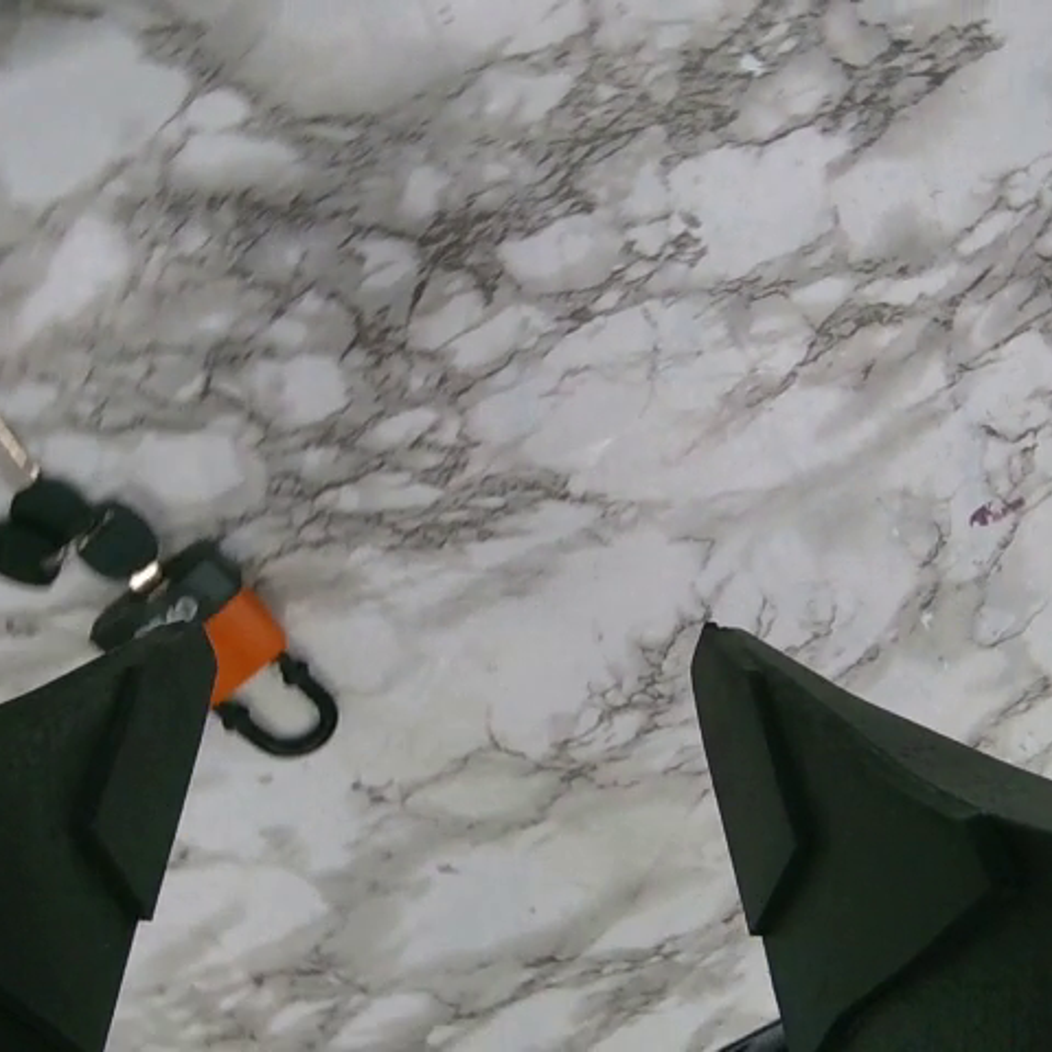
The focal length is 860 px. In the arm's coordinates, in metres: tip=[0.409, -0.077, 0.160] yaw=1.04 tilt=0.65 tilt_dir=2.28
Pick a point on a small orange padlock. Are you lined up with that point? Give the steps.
Small orange padlock: at (244, 649)
Spot straight below the gripper: (364, 482)
Gap right in the picture ≈ -0.041 m
Gap up in the picture ≈ -0.048 m
Picture right, in the arm's axes = (cos(yaw), sin(yaw)) = (cos(1.04), sin(1.04)) = (0.506, 0.862)
Picture up, in the arm's axes = (-sin(yaw), cos(yaw)) = (-0.862, 0.506)
Move = gap right × picture right + gap up × picture up = -0.041 × (0.506, 0.862) + (-0.048) × (-0.862, 0.506) = (0.021, -0.060) m
New position = tip + move = (0.409, -0.077) + (0.021, -0.060) = (0.430, -0.137) m
Length of the move = √(0.021² + (-0.060)²) = 0.064 m
Lined up (within 0.02 m)? 0.064 ≥ 0.02, so no
